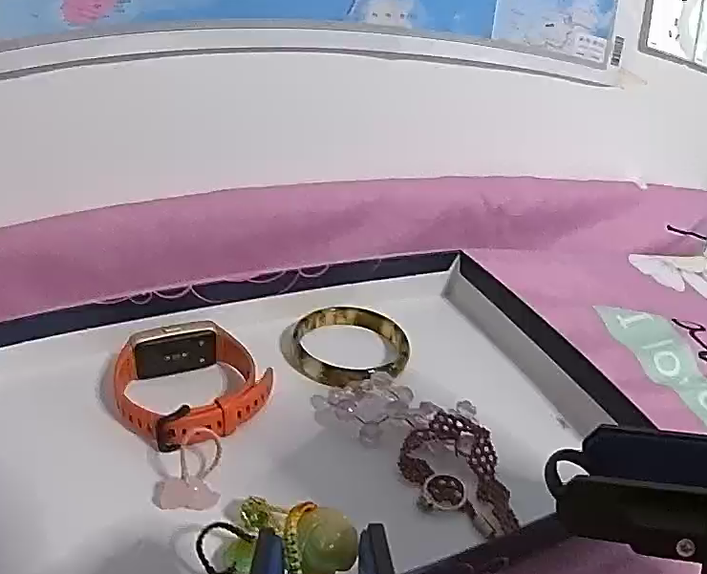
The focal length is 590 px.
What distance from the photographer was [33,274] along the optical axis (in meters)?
0.320

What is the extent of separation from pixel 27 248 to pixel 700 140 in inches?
26.35

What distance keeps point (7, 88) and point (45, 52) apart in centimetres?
3.0

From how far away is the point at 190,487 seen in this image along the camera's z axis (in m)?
0.209

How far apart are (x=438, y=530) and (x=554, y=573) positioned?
0.051 metres

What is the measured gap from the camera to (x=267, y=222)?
382 millimetres

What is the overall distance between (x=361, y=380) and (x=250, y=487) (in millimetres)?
78

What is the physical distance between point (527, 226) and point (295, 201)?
0.678 ft

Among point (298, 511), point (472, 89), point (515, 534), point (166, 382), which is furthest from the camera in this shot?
point (472, 89)

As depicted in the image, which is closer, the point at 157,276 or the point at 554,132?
the point at 157,276

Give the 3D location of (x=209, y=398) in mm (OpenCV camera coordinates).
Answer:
(-67, 51, 264)

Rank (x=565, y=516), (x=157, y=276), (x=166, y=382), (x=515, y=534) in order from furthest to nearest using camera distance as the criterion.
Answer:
(x=157, y=276), (x=166, y=382), (x=515, y=534), (x=565, y=516)

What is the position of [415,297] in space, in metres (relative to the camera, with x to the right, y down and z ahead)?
(0.038, 0.006, 0.365)

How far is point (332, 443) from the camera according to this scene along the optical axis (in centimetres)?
25.1

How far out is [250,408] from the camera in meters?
0.251

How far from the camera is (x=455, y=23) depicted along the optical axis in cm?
39.6

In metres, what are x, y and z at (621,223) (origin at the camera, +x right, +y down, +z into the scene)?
(0.264, -0.072, 0.539)

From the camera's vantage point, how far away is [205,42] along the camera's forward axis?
330 mm

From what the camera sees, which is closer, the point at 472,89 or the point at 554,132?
the point at 472,89

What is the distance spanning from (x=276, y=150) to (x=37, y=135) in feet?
0.509

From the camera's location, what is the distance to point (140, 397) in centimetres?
26.0

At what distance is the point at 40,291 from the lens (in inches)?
12.78

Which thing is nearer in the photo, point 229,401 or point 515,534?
point 515,534
